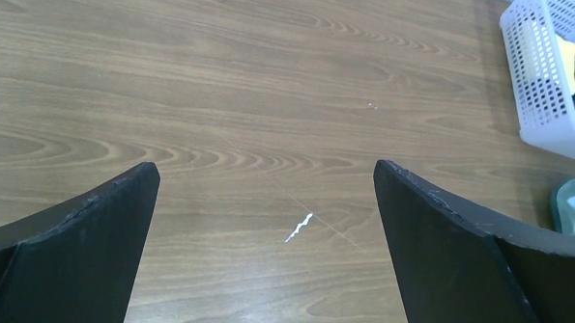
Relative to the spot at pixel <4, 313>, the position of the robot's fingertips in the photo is higher.
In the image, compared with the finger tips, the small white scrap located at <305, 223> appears lower.
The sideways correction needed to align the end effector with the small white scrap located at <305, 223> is 0.046 m to the right.
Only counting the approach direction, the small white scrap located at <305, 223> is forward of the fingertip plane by 0.099 m.
